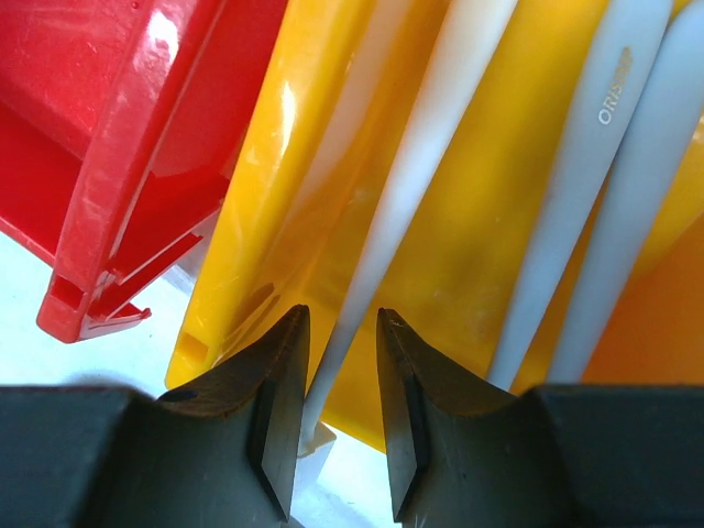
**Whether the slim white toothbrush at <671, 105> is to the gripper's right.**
yes

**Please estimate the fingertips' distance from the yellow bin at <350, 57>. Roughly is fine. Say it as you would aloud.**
ten centimetres

